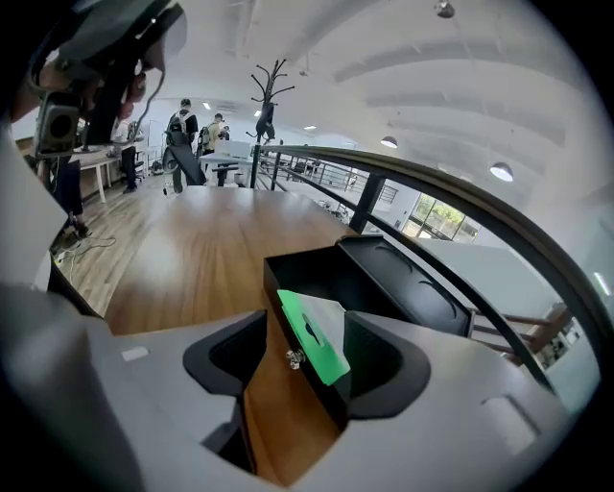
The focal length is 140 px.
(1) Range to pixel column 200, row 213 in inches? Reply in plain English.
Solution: Estimated at 14.0 inches.
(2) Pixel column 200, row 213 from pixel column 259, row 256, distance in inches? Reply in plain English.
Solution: They're about 9.8 inches apart.
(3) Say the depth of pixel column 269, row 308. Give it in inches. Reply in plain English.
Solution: 7.5 inches, roughly.
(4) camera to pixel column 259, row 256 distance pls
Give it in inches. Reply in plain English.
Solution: About 11.1 inches from the camera.
